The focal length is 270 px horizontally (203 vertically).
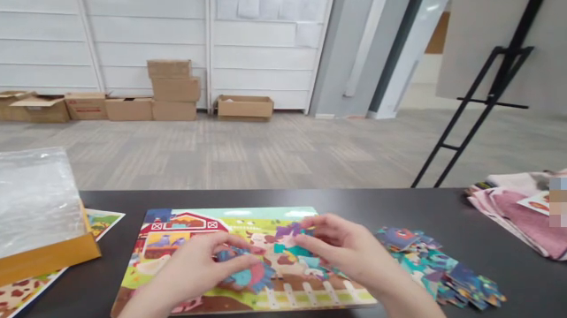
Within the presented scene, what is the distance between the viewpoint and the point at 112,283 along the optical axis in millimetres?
305

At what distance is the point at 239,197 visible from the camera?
5.340 feet

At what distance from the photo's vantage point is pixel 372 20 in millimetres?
2714

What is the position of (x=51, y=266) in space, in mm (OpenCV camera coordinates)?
(-305, 188, 302)

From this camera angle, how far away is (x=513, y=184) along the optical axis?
0.658 m

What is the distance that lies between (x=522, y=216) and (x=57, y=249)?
0.770 metres

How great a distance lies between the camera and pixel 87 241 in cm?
32.0

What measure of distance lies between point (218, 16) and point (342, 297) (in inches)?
115.18

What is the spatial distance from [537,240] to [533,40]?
91.0cm

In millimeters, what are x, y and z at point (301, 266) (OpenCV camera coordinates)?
(21, 196, 384)

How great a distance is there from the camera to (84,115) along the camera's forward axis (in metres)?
2.491

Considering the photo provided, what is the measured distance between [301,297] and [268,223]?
0.525ft

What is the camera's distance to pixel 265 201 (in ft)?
5.387

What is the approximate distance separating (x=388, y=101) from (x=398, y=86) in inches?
8.66

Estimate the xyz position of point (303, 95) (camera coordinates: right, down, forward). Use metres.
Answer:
(0.178, -0.938, 3.208)

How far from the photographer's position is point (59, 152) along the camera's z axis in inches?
14.10

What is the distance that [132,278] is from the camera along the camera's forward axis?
0.316m
